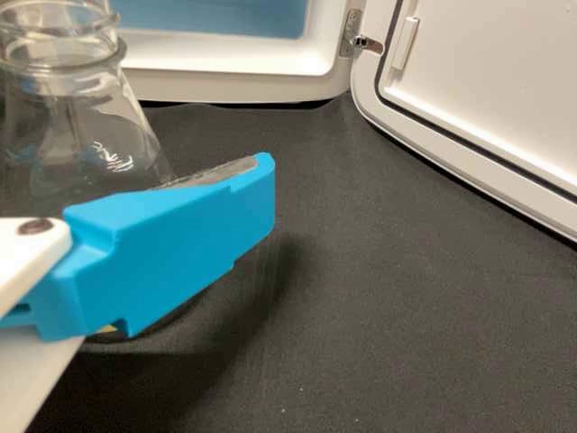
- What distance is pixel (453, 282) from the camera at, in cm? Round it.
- approx. 21cm
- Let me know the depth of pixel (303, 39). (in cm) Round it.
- approx. 38cm
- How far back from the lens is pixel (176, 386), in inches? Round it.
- approx. 6in
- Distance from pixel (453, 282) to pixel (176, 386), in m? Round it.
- approx. 0.14m
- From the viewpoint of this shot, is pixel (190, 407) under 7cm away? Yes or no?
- no
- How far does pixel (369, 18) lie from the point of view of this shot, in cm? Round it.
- approx. 29cm
